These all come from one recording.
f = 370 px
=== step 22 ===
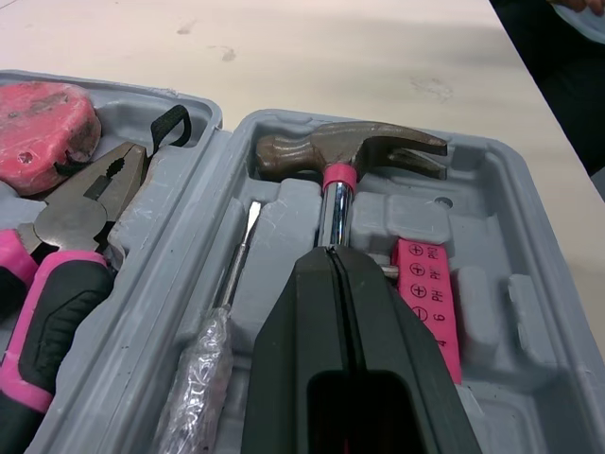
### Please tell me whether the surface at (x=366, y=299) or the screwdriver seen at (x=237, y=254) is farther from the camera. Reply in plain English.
That's the screwdriver seen at (x=237, y=254).

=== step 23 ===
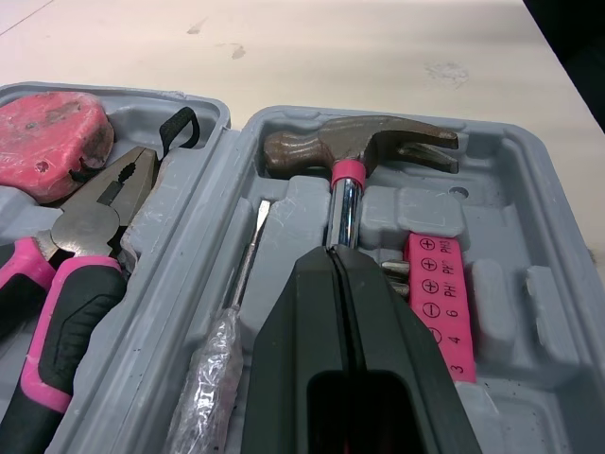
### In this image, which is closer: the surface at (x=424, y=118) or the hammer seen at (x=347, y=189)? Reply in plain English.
The closer one is the hammer seen at (x=347, y=189).

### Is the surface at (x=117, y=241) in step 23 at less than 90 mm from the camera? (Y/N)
N

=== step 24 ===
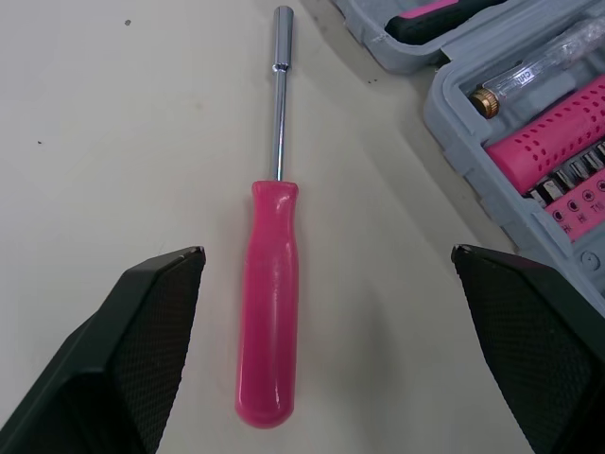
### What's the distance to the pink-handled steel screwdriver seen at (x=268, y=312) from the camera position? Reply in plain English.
The depth is 124 mm.

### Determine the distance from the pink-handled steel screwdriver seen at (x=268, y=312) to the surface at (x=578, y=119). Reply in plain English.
Around 140 mm.

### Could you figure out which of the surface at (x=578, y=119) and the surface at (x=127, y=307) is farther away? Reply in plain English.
The surface at (x=578, y=119) lies farther out.

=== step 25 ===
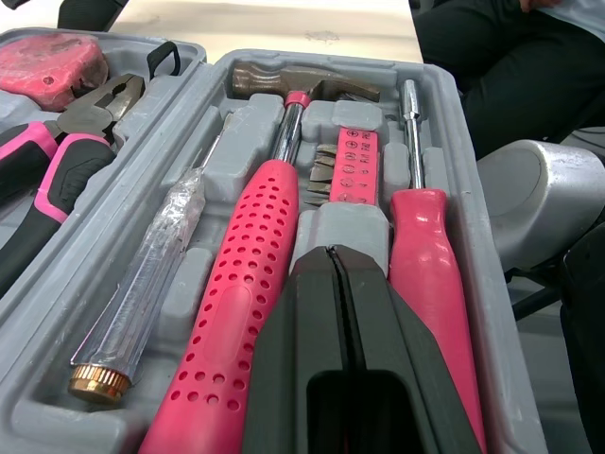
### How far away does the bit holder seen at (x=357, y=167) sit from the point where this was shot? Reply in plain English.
Approximately 132 mm.

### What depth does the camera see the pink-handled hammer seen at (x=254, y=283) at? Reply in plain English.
About 97 mm from the camera.

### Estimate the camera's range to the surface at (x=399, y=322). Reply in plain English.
66 mm from the camera.

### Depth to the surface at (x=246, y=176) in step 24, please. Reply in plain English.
Roughly 152 mm.

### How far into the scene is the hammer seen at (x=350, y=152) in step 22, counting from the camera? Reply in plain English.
The hammer seen at (x=350, y=152) in step 22 sits about 142 mm away.

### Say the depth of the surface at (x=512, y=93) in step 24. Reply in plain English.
The surface at (x=512, y=93) in step 24 sits about 149 mm away.

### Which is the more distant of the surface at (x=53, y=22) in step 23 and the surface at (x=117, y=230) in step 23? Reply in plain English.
Probably the surface at (x=53, y=22) in step 23.

